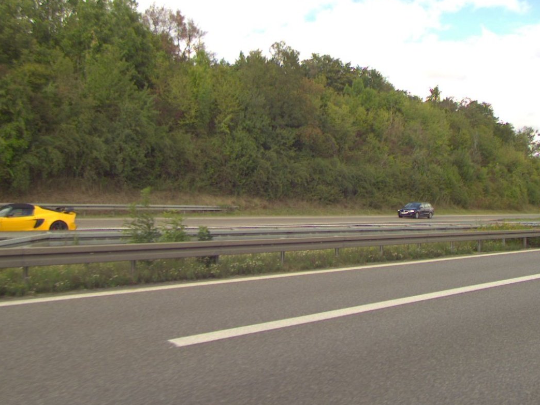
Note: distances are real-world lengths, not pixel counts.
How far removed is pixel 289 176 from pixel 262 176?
4181mm

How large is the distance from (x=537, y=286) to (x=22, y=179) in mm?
26890

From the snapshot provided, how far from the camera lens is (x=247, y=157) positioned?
142 feet

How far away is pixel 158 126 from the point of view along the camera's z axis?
125 feet

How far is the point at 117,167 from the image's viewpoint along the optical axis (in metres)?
34.6

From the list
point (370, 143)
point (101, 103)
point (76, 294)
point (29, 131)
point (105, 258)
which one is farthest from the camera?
point (370, 143)

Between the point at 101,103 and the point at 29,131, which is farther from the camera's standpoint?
the point at 101,103

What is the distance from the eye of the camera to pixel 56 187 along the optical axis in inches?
1245

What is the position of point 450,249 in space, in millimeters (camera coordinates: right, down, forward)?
(6130, 1538, 17595)

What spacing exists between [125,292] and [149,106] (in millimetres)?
37033

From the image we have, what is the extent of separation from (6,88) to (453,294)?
94.0 ft

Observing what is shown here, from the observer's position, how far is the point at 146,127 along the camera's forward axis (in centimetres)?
3640

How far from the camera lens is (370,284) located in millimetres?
9994

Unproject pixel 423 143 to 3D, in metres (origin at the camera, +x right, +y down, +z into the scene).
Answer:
(23.76, -8.85, 80.37)

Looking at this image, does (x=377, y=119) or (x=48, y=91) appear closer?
(x=48, y=91)

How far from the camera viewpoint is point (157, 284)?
9804mm

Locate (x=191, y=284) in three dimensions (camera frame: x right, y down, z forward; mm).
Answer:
(-1484, 1498, 9701)

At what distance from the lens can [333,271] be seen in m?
11.9

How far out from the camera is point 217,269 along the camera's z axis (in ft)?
35.7

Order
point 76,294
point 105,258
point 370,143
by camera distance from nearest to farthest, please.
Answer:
point 76,294, point 105,258, point 370,143

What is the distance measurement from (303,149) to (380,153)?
2244 cm

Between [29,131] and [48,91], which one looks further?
[48,91]

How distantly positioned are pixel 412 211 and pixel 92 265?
40.4 m
